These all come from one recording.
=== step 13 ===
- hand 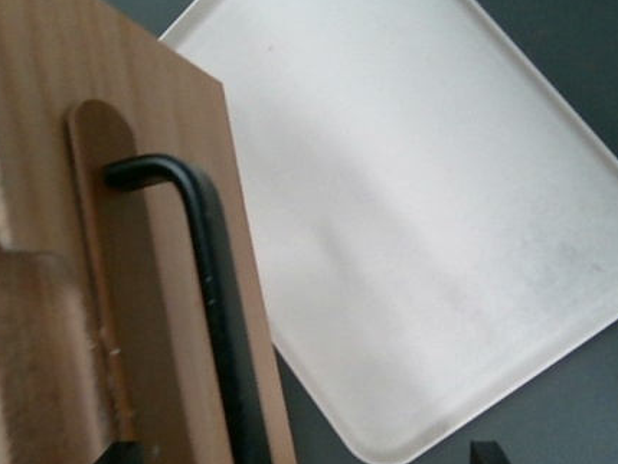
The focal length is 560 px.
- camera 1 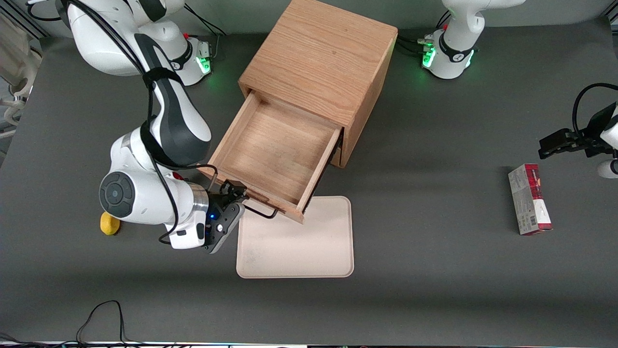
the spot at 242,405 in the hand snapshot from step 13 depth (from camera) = 14.6 centimeters
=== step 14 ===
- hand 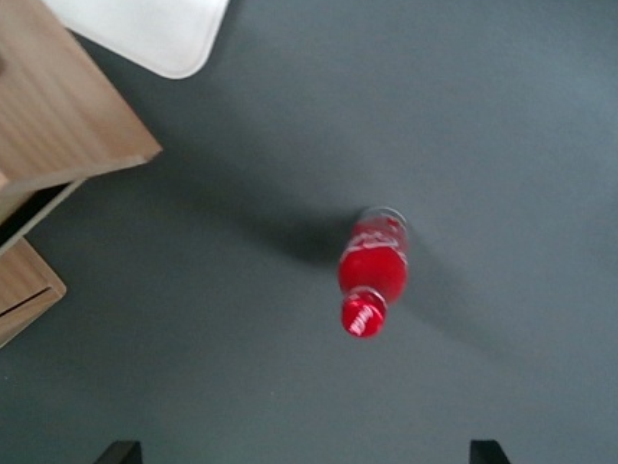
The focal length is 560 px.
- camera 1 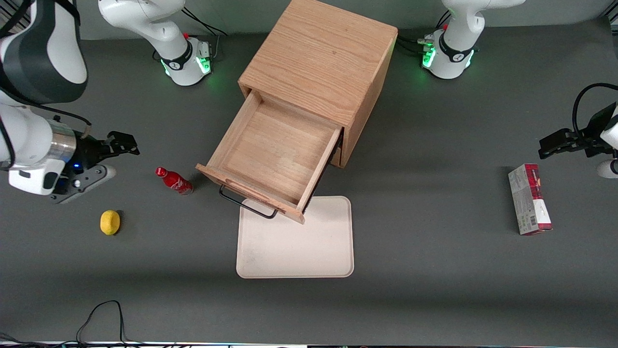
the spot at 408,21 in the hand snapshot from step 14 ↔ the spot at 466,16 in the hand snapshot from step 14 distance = 4.7 centimeters
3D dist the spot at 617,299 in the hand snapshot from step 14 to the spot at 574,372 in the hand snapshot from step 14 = 8.6 centimeters
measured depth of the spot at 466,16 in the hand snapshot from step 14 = 46.2 centimeters
